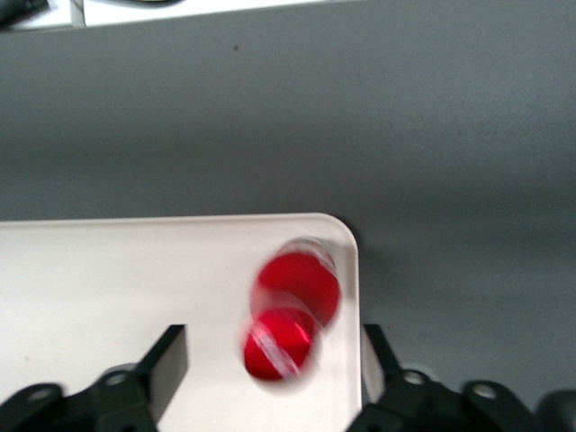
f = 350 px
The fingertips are 140mm off the table.
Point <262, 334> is 166mm above the table.
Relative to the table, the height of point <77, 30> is 0mm.
